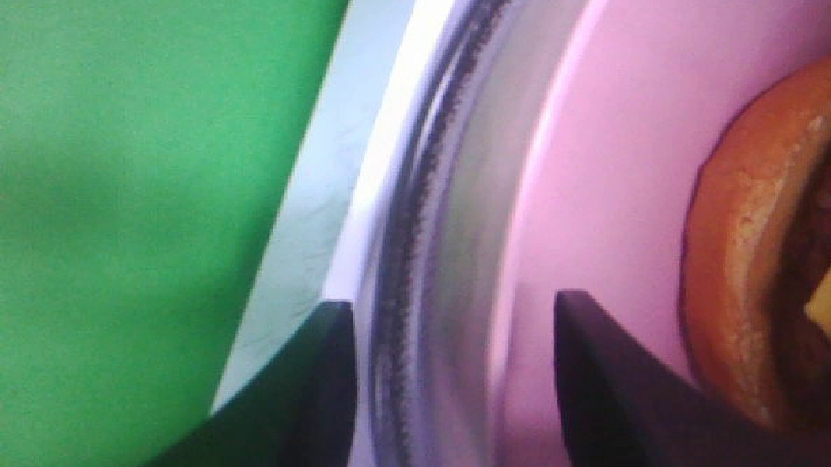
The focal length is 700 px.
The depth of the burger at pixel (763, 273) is 180 millimeters.
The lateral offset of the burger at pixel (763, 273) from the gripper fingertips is 81 millimeters right.
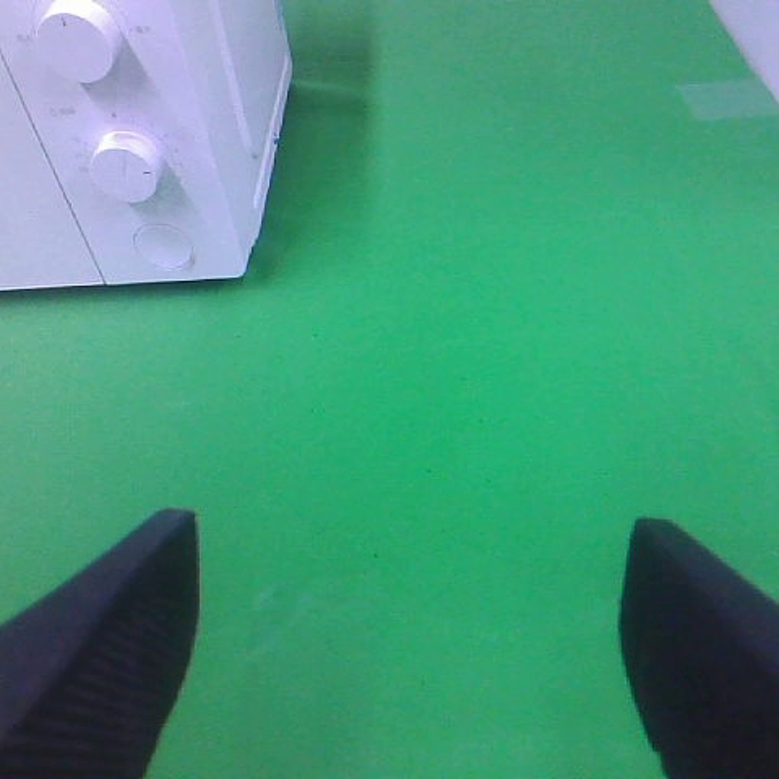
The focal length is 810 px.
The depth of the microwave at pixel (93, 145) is 449 millimeters.
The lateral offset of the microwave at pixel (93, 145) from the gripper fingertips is 170 millimeters left.
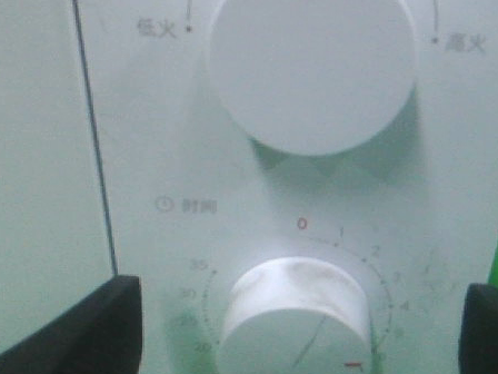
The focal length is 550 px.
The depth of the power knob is 92 millimeters.
